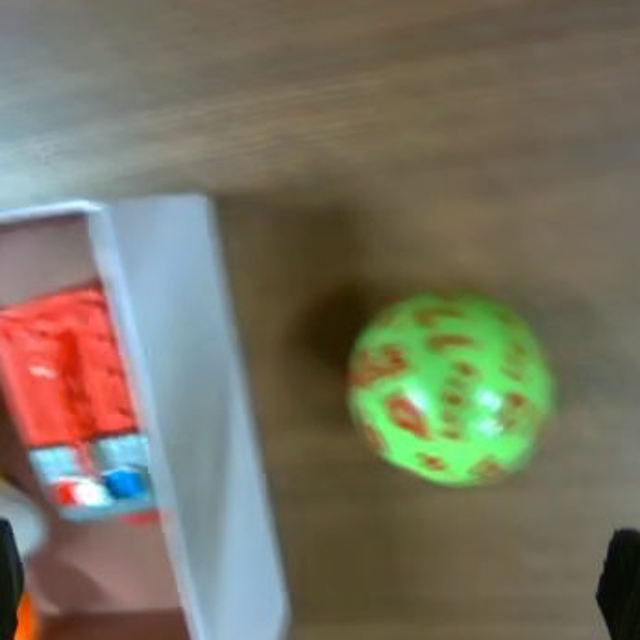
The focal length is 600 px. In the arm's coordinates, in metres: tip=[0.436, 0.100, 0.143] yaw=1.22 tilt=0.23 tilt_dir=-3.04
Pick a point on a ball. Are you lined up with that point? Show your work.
Ball: pixel (450, 378)
Where the gripper would land: (353, 369)
Offset right in the picture ~ 0.029 m
Offset up in the picture ~ 0.003 m
Picture right, in the arm's axes = (cos(yaw), sin(yaw)) = (cos(1.22), sin(1.22)) = (0.344, 0.939)
Picture up, in the arm's axes = (-sin(yaw), cos(yaw)) = (-0.939, 0.344)
Move = offset right * picture right + offset up * picture up = 0.029 * (0.344, 0.939) + 0.003 * (-0.939, 0.344) = (0.007, 0.028) m
Target = tip + move = (0.436, 0.100) + (0.007, 0.028) = (0.443, 0.128) m
Distance to move = sqrt(0.007**2 + 0.028**2) = 0.029 m
Lined up (within 0.02 m)? 0.029 >= 0.02, so no
